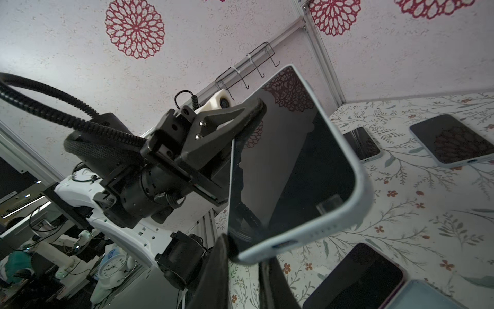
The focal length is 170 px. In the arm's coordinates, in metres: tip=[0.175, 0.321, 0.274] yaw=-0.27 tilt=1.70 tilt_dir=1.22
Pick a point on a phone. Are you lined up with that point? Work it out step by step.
Phone: pixel (289, 160)
Where the gripper would land if lowered straight down: (243, 248)
Offset right in the image: about 0.045 m
Offset up in the image: about 0.014 m
Image right, in the arm's axes = (cos(yaw), sin(yaw)) = (cos(-0.27), sin(-0.27)) = (0.964, -0.267)
Image up, in the arm's axes = (-sin(yaw), cos(yaw)) = (0.267, 0.964)
Move = offset right * image right + offset up * image up = 0.045 * (0.964, -0.267) + 0.014 * (0.267, 0.964) = (0.047, 0.001) m
Goal = tip + move = (0.175, 0.321) + (0.047, 0.001) = (0.222, 0.322) m
Length of the move = sqrt(0.047^2 + 0.001^2) = 0.047 m
Lined up (within 0.02 m)? 0.047 >= 0.02, so no
